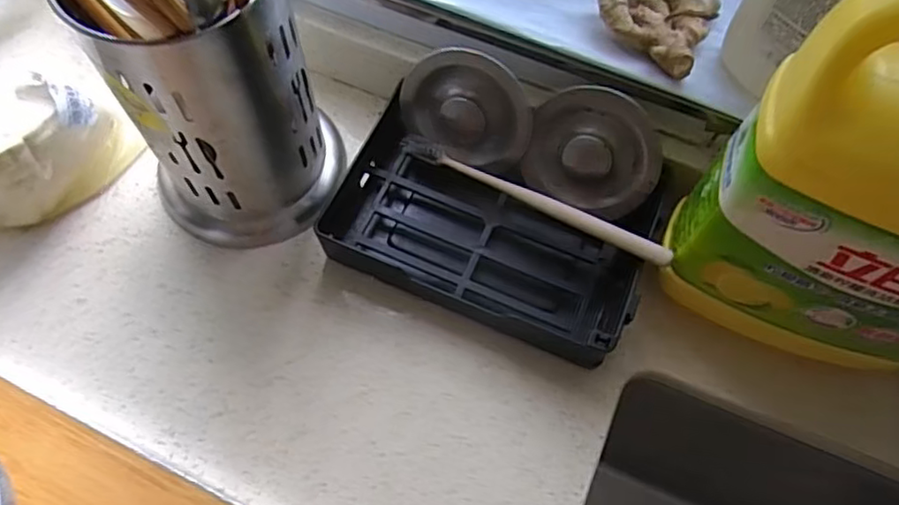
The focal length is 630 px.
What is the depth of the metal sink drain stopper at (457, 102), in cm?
38.8
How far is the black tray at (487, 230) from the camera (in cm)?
39.1
